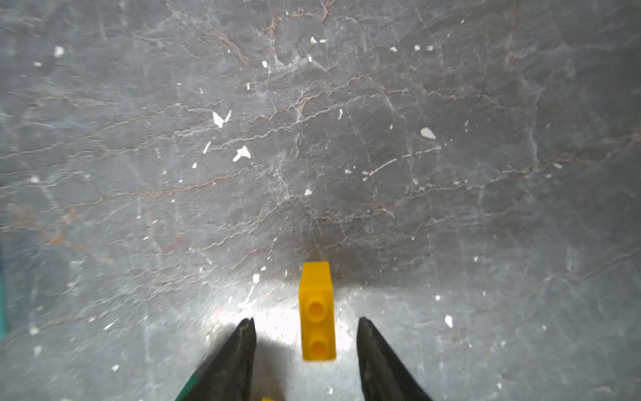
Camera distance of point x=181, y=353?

14.3 centimeters

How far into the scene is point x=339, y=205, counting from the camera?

13.5 centimeters

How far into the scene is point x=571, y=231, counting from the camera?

13.0 centimeters

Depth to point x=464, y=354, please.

13.5 centimeters

